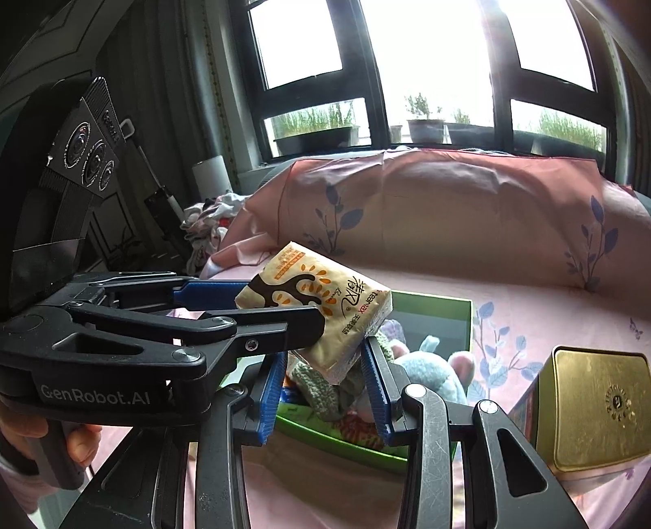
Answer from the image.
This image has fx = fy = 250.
please estimate depth for the spot at pixel (288,435)
Measure in centimeters. Number only.
24.2
Please determine how far apart the spot at pixel (288,435) and the blue plush toy near (431,374) are. Measure in centimeters. Number only.
17.4
Please identify which of the spot at pixel (382,484) and the spot at pixel (145,433) is nearest the camera.
spot at pixel (145,433)
Estimate the camera's range to the spot at pixel (253,433). Measure in centimeters. Number only.
6.4
How far are the spot at pixel (253,433) and the spot at pixel (459,385) from each other? Measure in centimeters. Number only.
16.6
Could you check which is nearer to the camera, the spot at pixel (365,93) or the blue plush toy near (431,374)?
blue plush toy near (431,374)
Distance of the spot at pixel (380,221) from the lens? Measure in centimeters. Number only.
51.3
How far does the spot at pixel (365,93) sit from the spot at pixel (145,433)? Measure in centimeters. Number only.
126.0
